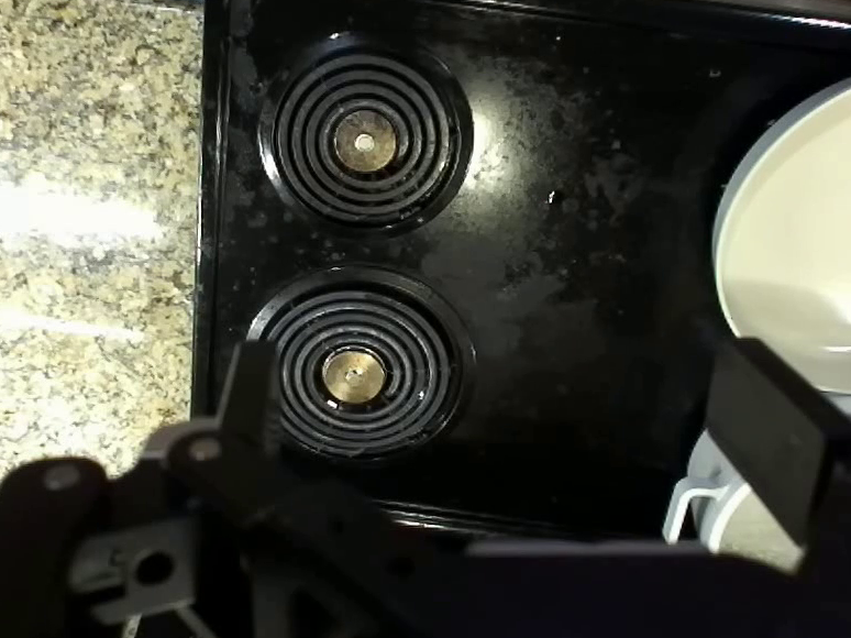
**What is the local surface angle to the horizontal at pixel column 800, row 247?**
~8°

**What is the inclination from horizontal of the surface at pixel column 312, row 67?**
~10°

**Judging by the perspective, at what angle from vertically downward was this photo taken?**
~27°

